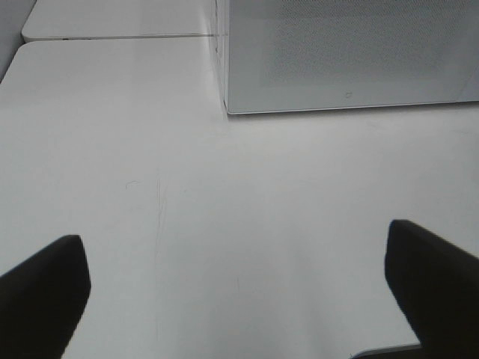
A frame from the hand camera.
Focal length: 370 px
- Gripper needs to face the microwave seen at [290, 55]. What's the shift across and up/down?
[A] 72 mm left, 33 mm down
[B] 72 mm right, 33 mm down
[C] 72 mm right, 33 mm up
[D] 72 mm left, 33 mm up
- C
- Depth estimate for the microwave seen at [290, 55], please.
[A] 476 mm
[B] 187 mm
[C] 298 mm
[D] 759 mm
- A
